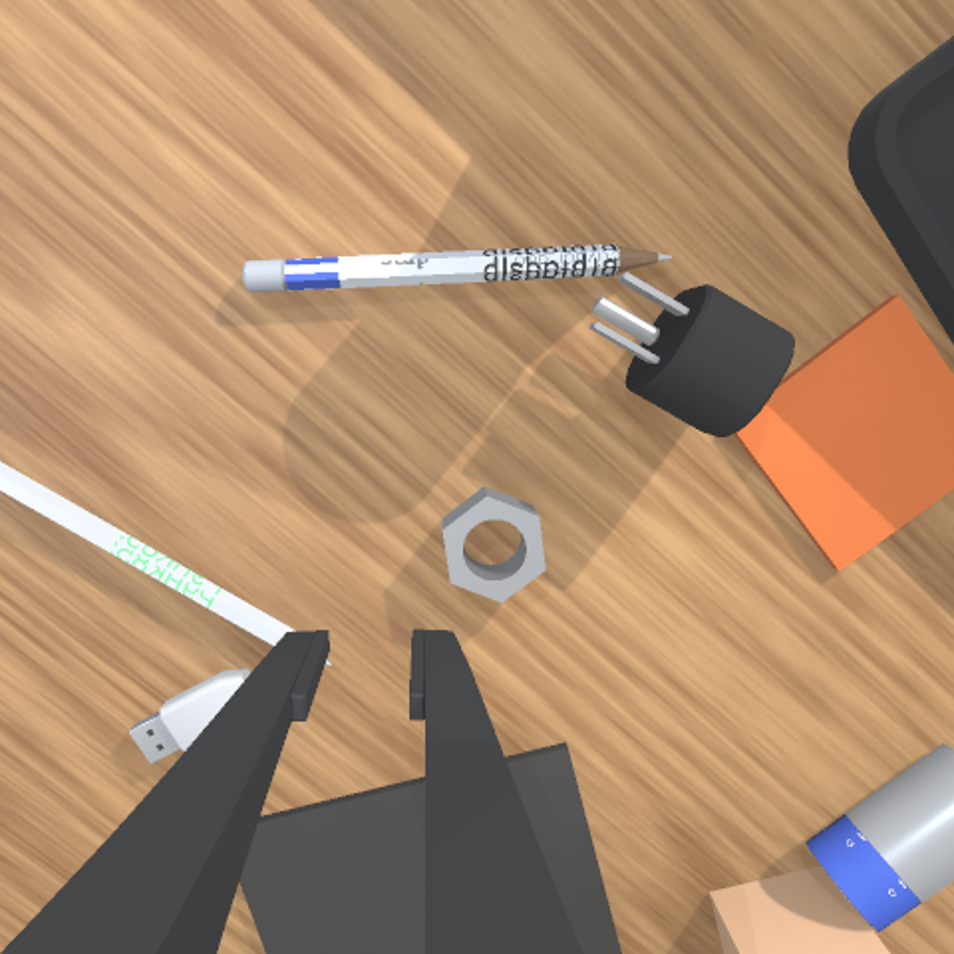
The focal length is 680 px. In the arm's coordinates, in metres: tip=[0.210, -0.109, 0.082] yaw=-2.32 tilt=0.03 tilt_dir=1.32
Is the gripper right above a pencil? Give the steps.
Pencil: pixel (444, 267)
Spot straight below the gripper: (396, 539)
Error right in the picture ≈ 0.013 m
Error up in the picture ≈ 0.074 m
Picture right, in the arm's axes = (cos(yaw), sin(yaw)) = (cos(-2.32), sin(-2.32)) = (-0.681, -0.732)
Picture up, in the arm's axes = (-sin(yaw), cos(yaw)) = (0.732, -0.681)
Move = error right × picture right + error up × picture up = 0.013 × (-0.681, -0.732) + 0.074 × (0.732, -0.681) = (0.045, -0.060) m
New position = tip + move = (0.210, -0.109) + (0.045, -0.060) = (0.255, -0.169) m
Distance to move = √(0.045² + (-0.060)²) = 0.075 m
Lined up (within 0.02 m)? 0.075 ≥ 0.02, so no
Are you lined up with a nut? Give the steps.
Nut: pixel (501, 573)
Spot straight below the gripper: (396, 539)
Error right in the picture ≈ 0.029 m
Error up in the picture ≈ -0.007 m
Picture right, in the arm's axes = (cos(yaw), sin(yaw)) = (cos(-2.32), sin(-2.32)) = (-0.681, -0.732)
Picture up, in the arm's axes = (-sin(yaw), cos(yaw)) = (0.732, -0.681)
Move = error right × picture right + error up × picture up = 0.029 × (-0.681, -0.732) + (-0.007) × (0.732, -0.681) = (-0.025, -0.016) m
New position = tip + move = (0.210, -0.109) + (-0.025, -0.016) = (0.185, -0.125) m
Distance to move = √((-0.025)² + (-0.016)²) = 0.030 m
Lined up (within 0.02 m)? 0.030 ≥ 0.02, so no
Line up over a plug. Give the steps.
Plug: pixel (185, 716)
Spot straight below the gripper: (396, 539)
Error right in the picture ≈ -0.060 m
Error up in the picture ≈ -0.050 m
Picture right, in the arm's axes = (cos(yaw), sin(yaw)) = (cos(-2.32), sin(-2.32)) = (-0.681, -0.732)
Picture up, in the arm's axes = (-sin(yaw), cos(yaw)) = (0.732, -0.681)
Move = error right × picture right + error up × picture up = -0.060 × (-0.681, -0.732) + (-0.050) × (0.732, -0.681) = (0.004, 0.078) m
New position = tip + move = (0.210, -0.109) + (0.004, 0.078) = (0.214, -0.031) m
Distance to move = √(0.004² + 0.078²) = 0.078 m
Lined up already (within 0.02 m)? 0.078 ≥ 0.02, so no
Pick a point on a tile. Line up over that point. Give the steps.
Tile: pixel (374, 865)
Spot straight below the gripper: (396, 539)
Error right in the picture ≈ -0.008 m
Error up in the picture ≈ -0.103 m
Picture right, in the arm's axes = (cos(yaw), sin(yaw)) = (cos(-2.32), sin(-2.32)) = (-0.681, -0.732)
Picture up, in the arm's axes = (-sin(yaw), cos(yaw)) = (0.732, -0.681)
Move = error right × picture right + error up × picture up = -0.008 × (-0.681, -0.732) + (-0.103) × (0.732, -0.681) = (-0.070, 0.076) m
New position = tip + move = (0.210, -0.109) + (-0.070, 0.076) = (0.140, -0.033) m
Distance to move = √((-0.070)² + 0.076²) = 0.103 m
Lined up already (within 0.02 m)? 0.103 ≥ 0.02, so no
